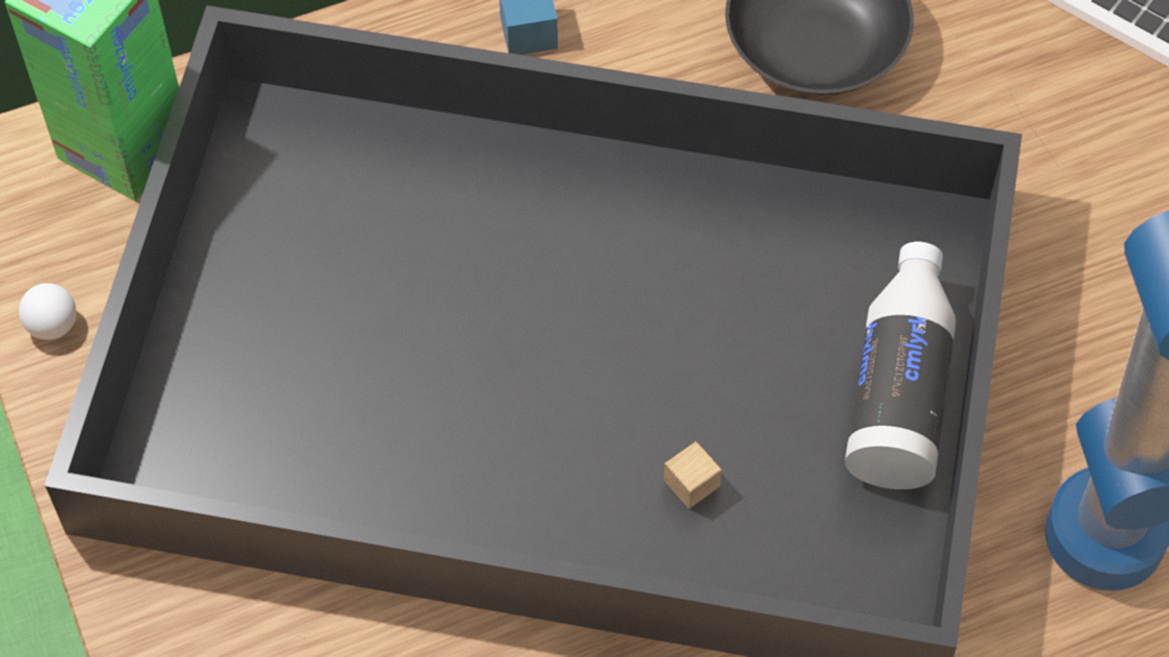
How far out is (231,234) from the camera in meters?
1.794

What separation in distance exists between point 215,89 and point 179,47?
393mm

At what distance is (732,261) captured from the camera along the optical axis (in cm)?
178.2

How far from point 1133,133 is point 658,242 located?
37.1 centimetres

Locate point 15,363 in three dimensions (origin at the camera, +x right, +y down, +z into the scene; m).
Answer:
(-0.403, 0.025, 1.743)

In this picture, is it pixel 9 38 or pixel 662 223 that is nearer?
pixel 662 223

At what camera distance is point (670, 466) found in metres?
1.668

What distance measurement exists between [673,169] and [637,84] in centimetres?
8.1

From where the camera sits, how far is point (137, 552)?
1.670 metres

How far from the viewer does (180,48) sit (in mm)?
2203

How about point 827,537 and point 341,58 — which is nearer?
point 827,537

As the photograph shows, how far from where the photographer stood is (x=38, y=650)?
242.4 centimetres

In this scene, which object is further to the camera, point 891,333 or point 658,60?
point 658,60

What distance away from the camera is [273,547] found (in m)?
1.627

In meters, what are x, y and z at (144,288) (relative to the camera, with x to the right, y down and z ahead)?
(-0.309, -0.028, 1.727)

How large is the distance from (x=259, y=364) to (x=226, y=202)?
0.461 feet

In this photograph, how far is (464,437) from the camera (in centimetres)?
171.0

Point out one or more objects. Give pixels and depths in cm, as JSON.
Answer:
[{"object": "ball", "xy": [47, 311], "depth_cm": 172.2}, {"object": "bottle", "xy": [903, 376], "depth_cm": 166.4}]
